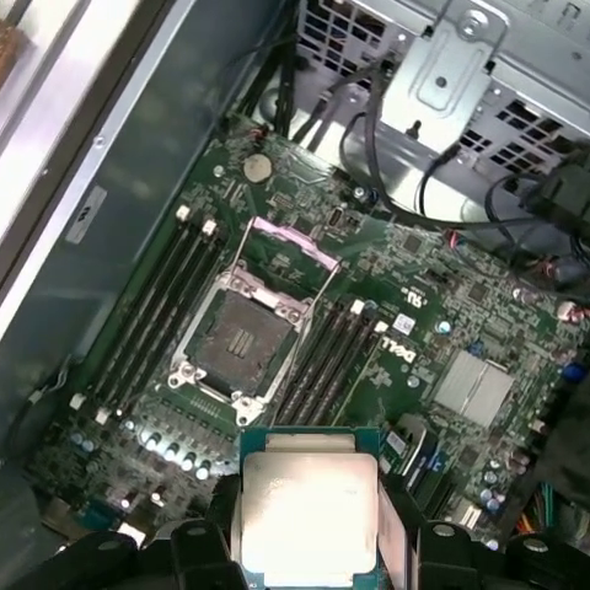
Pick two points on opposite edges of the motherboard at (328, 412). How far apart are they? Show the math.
True span ≈ 30.8 cm
Opposite edges: (122, 296), (499, 508)
Span in the image = √((499 - 122)² + (508 - 296)²) = 433 px
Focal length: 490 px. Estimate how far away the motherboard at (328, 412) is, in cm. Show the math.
Depth = focal length · true span / span in the image = 490 · 30.8 / 433 = 34.9 cm
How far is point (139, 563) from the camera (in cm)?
10.2
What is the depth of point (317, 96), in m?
0.37
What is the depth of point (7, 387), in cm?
25.7
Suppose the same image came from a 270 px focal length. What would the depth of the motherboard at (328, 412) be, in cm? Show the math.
Depth = focal length · true span / span in the image = 270 · 30.8 / 433 = 19.2 cm
